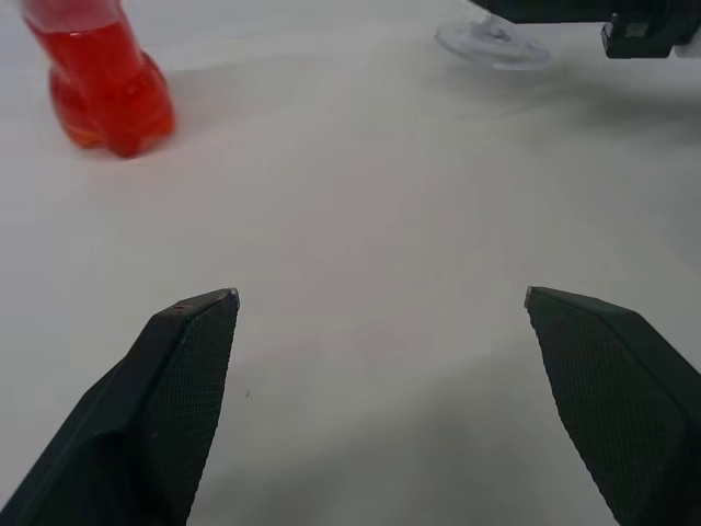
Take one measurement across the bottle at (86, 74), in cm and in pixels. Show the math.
Physical size ≈ 4.9 cm
Endpoints: (49, 88), (148, 54)
Size in pixels = √((148 - 49)² + (88 - 54)²) = 105 px
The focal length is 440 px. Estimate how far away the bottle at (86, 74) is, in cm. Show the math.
Depth = focal length × physical size / size in pixels = 440 × 4.9 / 105 = 20.5 cm
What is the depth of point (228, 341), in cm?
9.6
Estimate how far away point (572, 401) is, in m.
0.084
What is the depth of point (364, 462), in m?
0.114
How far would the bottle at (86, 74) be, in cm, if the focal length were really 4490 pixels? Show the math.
Depth = focal length × physical size / size in pixels = 4490 × 4.9 / 105 = 209.5 cm
